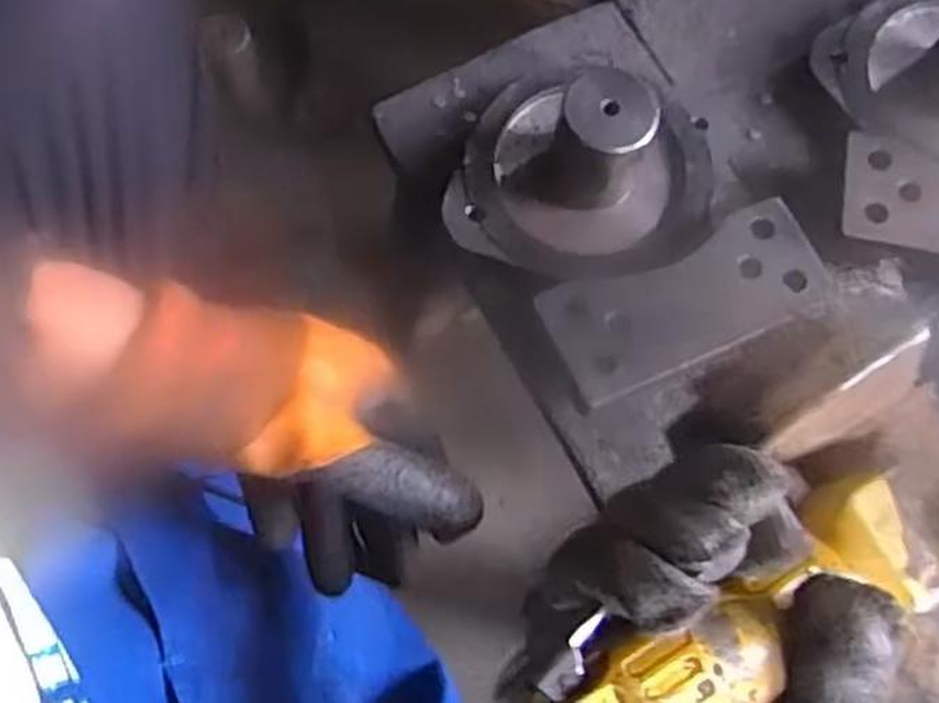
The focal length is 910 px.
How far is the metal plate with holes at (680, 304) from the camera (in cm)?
46.5
